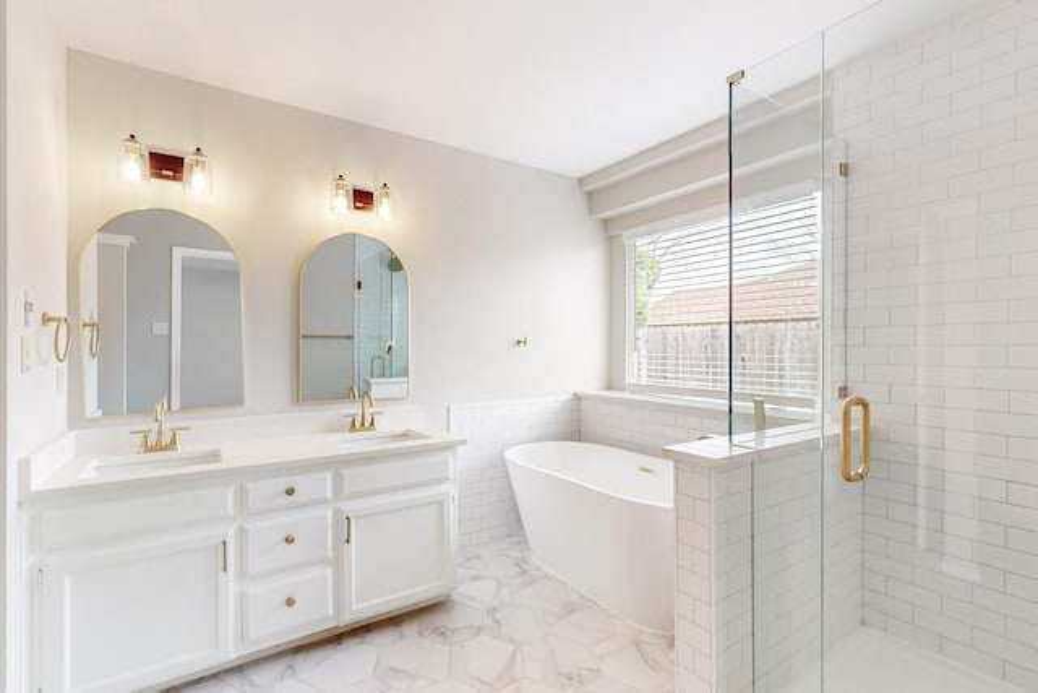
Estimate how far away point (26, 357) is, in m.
1.644
